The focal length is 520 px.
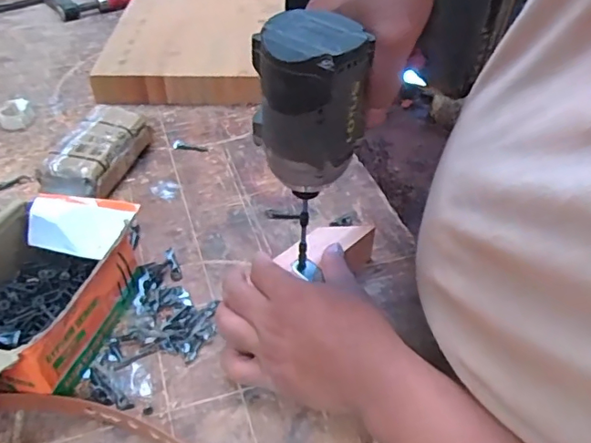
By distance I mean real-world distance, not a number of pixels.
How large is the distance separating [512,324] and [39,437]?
31.5 cm

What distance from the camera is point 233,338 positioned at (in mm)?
370

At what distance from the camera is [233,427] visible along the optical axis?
0.36 meters

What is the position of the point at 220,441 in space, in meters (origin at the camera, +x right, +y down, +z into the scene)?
(-0.051, 0.150, 0.355)

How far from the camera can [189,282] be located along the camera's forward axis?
1.509 ft

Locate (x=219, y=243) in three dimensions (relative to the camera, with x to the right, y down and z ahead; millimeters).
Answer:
(-73, 21, 499)

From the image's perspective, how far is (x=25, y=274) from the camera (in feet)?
1.39

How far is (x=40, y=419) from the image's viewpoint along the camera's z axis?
0.36 m

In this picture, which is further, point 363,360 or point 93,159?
point 93,159

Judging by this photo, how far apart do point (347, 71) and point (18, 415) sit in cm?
32.1

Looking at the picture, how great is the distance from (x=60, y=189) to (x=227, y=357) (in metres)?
0.28

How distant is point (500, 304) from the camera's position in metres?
0.24

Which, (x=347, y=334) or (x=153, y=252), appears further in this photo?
(x=153, y=252)

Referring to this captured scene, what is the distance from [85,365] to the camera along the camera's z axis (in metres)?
0.39

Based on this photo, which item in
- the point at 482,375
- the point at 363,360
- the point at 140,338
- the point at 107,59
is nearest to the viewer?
the point at 482,375

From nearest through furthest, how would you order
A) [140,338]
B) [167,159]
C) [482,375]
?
[482,375]
[140,338]
[167,159]

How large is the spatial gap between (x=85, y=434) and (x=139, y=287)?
0.13m

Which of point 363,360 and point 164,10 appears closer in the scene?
point 363,360

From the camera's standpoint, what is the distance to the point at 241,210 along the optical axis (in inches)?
21.10

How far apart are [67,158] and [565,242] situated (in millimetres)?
475

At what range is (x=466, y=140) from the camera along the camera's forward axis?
0.29 metres

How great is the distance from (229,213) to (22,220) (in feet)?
0.62

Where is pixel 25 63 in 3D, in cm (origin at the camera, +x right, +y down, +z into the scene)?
(-40.4, -23.7, 78.2)
